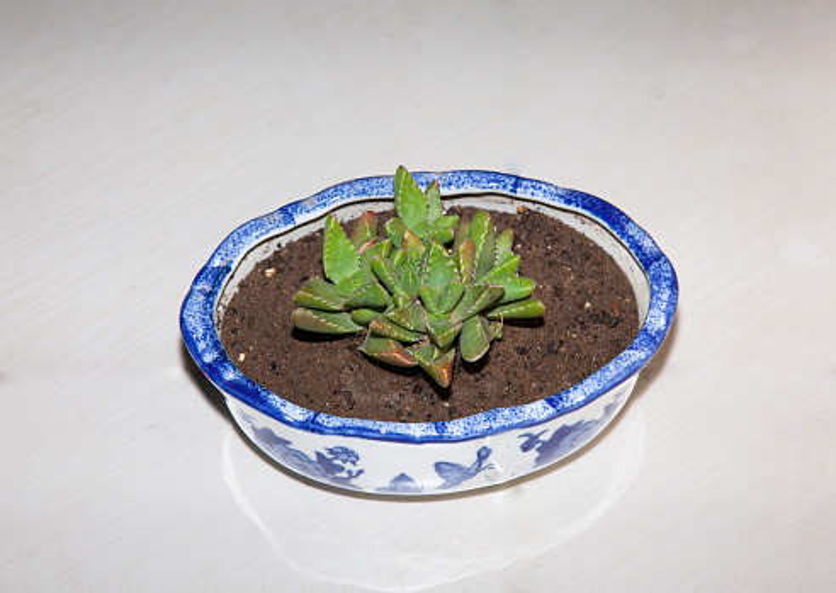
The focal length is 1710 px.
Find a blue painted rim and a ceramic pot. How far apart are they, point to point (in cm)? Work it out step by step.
Blue painted rim: at (452, 429), depth ≈ 68.5 cm
Ceramic pot: at (435, 439), depth ≈ 68.4 cm
Offset across the image ≈ 0.8 cm
Depth offset = 68.5 - 68.4 = 0.1 cm
Total distance = √(offset across the image² + depth offset²) = √(0.8² + 0.1²) = 0.8 cm
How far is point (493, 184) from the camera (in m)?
0.782
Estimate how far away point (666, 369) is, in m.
0.814
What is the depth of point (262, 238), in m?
0.761
